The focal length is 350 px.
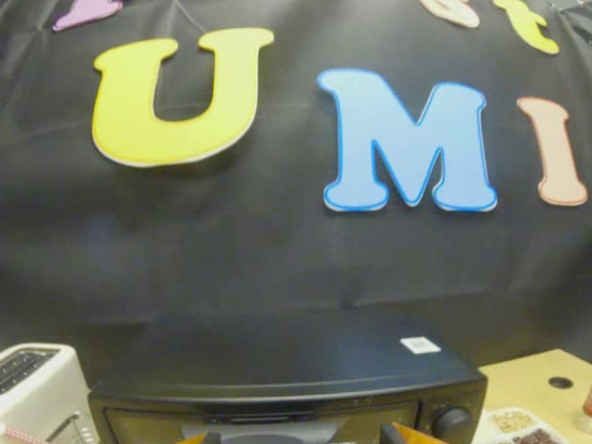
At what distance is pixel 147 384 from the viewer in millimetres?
249

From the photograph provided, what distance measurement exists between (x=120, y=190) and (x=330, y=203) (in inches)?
14.98

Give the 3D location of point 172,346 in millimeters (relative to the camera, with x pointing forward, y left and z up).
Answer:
(350, 142, -156)

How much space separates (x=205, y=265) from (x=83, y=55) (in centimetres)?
61.2

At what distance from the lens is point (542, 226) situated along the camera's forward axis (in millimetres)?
669

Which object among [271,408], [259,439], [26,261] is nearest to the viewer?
[259,439]

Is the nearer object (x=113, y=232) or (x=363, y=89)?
(x=113, y=232)

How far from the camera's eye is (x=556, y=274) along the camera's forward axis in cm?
66.6

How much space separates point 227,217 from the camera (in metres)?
0.596

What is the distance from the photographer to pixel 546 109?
701 millimetres

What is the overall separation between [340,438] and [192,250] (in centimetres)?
44.0

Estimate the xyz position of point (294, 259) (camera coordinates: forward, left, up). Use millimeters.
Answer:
(608, 3, -76)

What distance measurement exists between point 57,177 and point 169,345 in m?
0.456

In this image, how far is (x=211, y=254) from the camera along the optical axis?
59.0 centimetres

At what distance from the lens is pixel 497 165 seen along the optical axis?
2.180 feet

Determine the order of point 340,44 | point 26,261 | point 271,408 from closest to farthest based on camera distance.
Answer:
point 271,408
point 26,261
point 340,44

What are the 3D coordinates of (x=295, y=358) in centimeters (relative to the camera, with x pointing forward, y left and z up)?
(31.4, 0.0, -15.1)

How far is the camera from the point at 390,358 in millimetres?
302

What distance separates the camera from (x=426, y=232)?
0.634m

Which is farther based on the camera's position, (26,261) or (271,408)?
(26,261)

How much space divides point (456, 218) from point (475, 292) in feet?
0.587

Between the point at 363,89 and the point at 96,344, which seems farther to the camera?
the point at 363,89

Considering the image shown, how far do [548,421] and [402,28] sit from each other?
3.102ft
